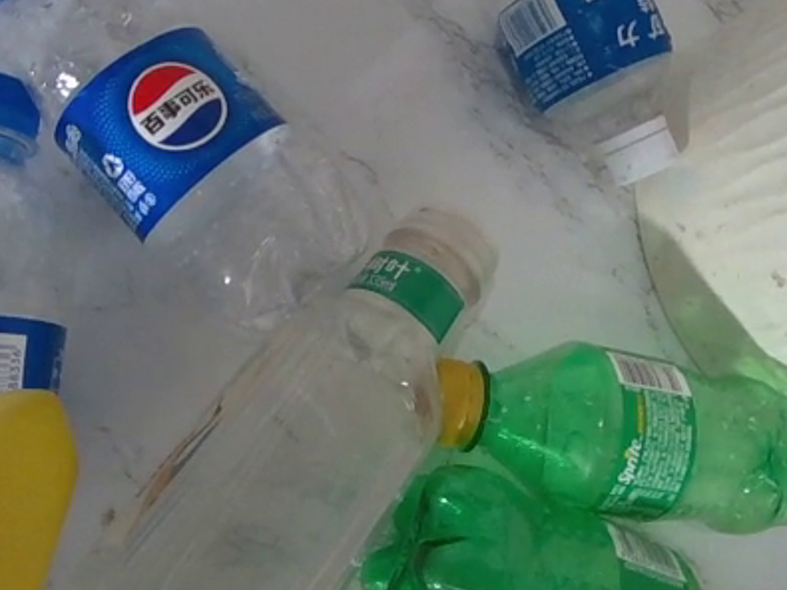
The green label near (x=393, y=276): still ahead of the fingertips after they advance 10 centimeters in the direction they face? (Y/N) Y.
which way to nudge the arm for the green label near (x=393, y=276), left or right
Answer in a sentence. In this image, the green label near (x=393, y=276) sits on the gripper's left.
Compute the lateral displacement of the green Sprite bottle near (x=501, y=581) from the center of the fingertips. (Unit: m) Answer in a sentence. The side offset from the fingertips to the green Sprite bottle near (x=501, y=581) works out to 0.01 meters to the right.
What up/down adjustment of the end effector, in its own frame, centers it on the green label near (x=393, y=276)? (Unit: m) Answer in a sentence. In the gripper frame, the vertical correction needed to align with the green label near (x=393, y=276) is 0.08 meters down.
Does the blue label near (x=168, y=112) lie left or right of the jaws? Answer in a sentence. Compared with the jaws, the blue label near (x=168, y=112) is off to the left.
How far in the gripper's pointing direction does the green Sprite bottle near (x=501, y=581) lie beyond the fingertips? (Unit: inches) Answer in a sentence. The remaining forward travel before the fingers are even with the green Sprite bottle near (x=501, y=581) is 3 inches.
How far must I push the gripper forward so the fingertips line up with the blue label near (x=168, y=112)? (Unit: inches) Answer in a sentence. Only counting the approach direction, the blue label near (x=168, y=112) is forward of the fingertip plane by 5 inches.
